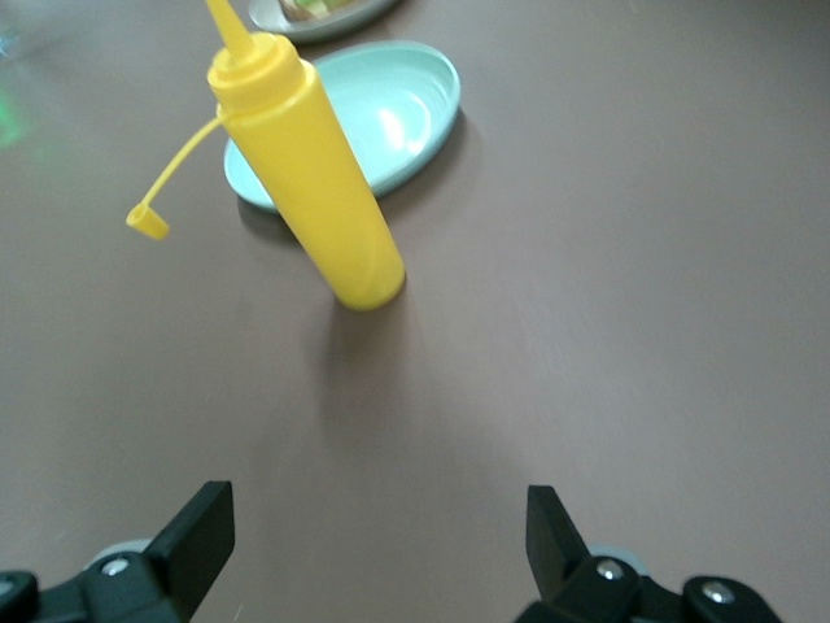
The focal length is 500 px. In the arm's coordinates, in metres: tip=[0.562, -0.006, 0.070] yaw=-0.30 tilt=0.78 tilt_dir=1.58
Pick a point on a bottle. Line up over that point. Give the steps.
Bottle: at (275, 110)
Where the gripper would land: (439, 538)
Gap right in the image ~ -0.028 m
Gap up in the image ~ 0.139 m
Image right, in the arm's axes = (cos(yaw), sin(yaw)) = (cos(-0.30), sin(-0.30)) = (0.955, -0.296)
Image up, in the arm's axes = (-sin(yaw), cos(yaw)) = (0.296, 0.955)
Move = gap right * image right + gap up * image up = -0.028 * (0.955, -0.296) + 0.139 * (0.296, 0.955) = (0.014, 0.141) m
Goal = tip + move = (0.562, -0.006) + (0.014, 0.141) = (0.576, 0.135) m
Distance to move = sqrt(0.014**2 + 0.141**2) = 0.142 m
Lined up before the move (within 0.02 m)? 0.142 >= 0.02, so no
